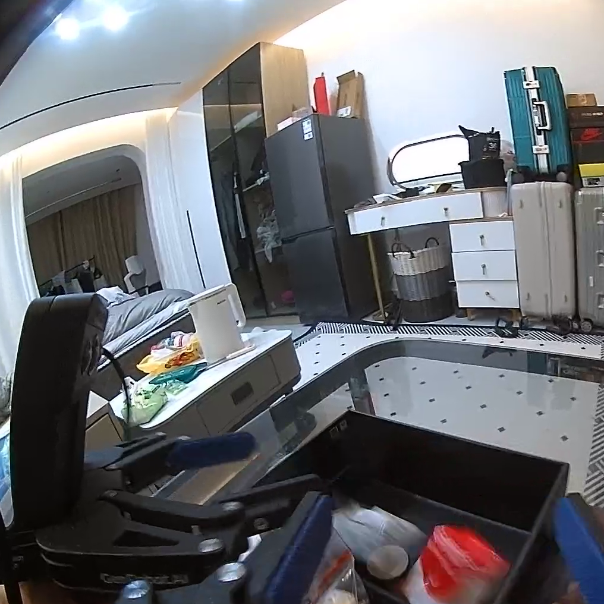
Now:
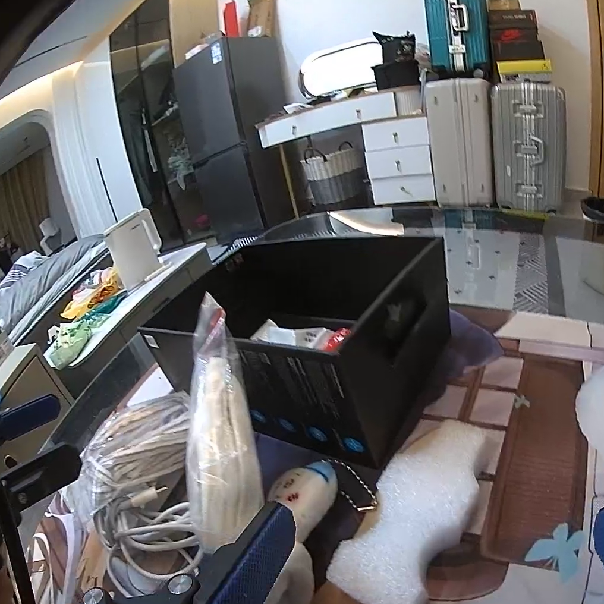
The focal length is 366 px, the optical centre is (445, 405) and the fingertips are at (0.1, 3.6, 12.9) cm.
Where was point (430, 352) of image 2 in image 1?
[540, 571]
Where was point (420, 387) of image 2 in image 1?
out of view
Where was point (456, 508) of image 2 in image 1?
out of view
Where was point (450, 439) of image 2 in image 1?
out of view
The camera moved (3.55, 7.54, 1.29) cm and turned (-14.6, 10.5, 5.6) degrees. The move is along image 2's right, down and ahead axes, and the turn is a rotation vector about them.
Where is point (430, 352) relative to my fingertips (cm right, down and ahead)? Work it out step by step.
Same point in image 1: (540, 571)
Lens distortion: too large to triangulate
Estimated depth ≈ 21.7 cm
Right of the camera = (x − centre x) × depth ÷ focal length = (430 − 445) × 21.7 ÷ 366 = -0.9 cm
Down from the camera = (y − centre y) × depth ÷ focal length = (352 − 405) × 21.7 ÷ 366 = -3.1 cm
Offset = (right, down, depth) − fingertips = (-0.9, -3.1, 21.7) − (0.1, 3.6, 12.9) = (-1.0, -6.7, 8.8) cm
Between the fingers? no
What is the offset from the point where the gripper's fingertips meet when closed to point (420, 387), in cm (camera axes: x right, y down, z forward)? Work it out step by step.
Same point in image 1: out of view, so can't triangulate
Estimated depth ≈ 21.2 cm
Right of the camera = (x − centre x) × depth ÷ focal length = (420 − 445) × 21.2 ÷ 366 = -1.4 cm
Down from the camera = (y − centre y) × depth ÷ focal length = (387 − 405) × 21.2 ÷ 366 = -1.0 cm
Offset = (right, down, depth) − fingertips = (-1.4, -1.0, 21.2) − (0.1, 3.6, 12.9) = (-1.5, -4.6, 8.3) cm
Between the fingers? no
